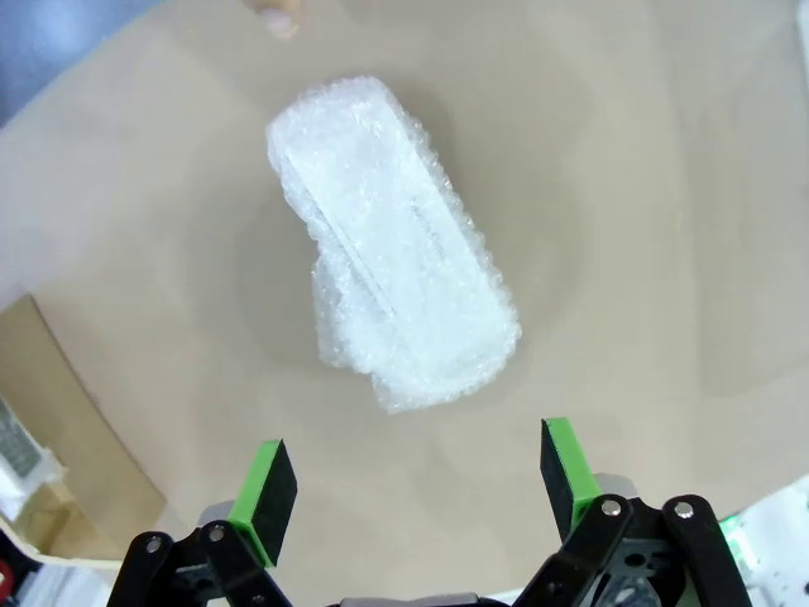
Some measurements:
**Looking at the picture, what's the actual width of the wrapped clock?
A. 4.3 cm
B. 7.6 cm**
B

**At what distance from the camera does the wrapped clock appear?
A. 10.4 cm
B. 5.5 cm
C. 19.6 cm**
C

